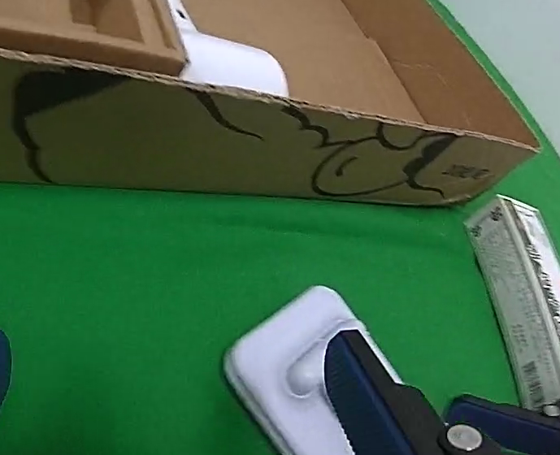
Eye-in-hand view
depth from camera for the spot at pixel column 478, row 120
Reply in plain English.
It's roughly 0.337 meters from the lens.
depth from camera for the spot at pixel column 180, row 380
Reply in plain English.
It's roughly 0.163 meters from the lens.
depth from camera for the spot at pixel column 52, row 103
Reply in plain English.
It's roughly 0.129 meters from the lens.
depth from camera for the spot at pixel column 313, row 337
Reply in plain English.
It's roughly 0.187 meters from the lens.
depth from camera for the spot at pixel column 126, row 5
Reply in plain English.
It's roughly 0.164 meters from the lens.
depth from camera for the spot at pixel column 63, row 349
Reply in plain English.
It's roughly 0.144 meters from the lens.
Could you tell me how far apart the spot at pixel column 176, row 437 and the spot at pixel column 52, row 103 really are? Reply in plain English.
It's about 0.112 meters.
